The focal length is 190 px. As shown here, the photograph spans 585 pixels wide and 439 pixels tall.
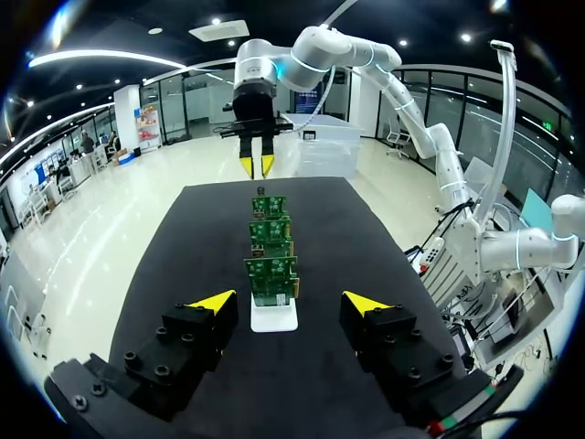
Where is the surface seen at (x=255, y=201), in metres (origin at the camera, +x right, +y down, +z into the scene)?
(-0.072, -0.039, 0.348)

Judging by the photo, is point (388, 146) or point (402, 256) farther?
point (388, 146)

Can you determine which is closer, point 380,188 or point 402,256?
point 402,256

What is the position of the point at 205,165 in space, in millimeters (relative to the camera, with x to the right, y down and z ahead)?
(-1645, -1060, 3166)

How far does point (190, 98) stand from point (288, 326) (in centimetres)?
610.5

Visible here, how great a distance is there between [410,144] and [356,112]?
1747mm

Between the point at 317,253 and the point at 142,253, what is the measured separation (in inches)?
71.98

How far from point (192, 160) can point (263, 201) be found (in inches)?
152.76

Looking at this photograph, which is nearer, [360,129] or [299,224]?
[299,224]

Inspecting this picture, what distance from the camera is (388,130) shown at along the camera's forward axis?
15.257 feet

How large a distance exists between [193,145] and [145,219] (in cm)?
331.9

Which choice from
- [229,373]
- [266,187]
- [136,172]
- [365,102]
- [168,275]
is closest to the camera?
[229,373]

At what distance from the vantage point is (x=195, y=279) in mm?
364

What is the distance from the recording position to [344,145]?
7.845ft

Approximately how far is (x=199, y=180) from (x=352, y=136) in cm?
231.5

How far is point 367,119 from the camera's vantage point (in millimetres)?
4621

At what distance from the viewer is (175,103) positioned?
403.6cm

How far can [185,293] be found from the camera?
0.333 metres

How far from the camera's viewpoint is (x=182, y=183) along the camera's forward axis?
2.596 meters

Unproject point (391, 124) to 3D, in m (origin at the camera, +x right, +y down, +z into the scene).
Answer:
(2.545, -2.563, 4.110)

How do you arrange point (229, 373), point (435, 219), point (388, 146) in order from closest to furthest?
point (229, 373) → point (435, 219) → point (388, 146)

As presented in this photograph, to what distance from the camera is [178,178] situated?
273.4 cm

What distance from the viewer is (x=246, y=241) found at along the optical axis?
47.0 cm
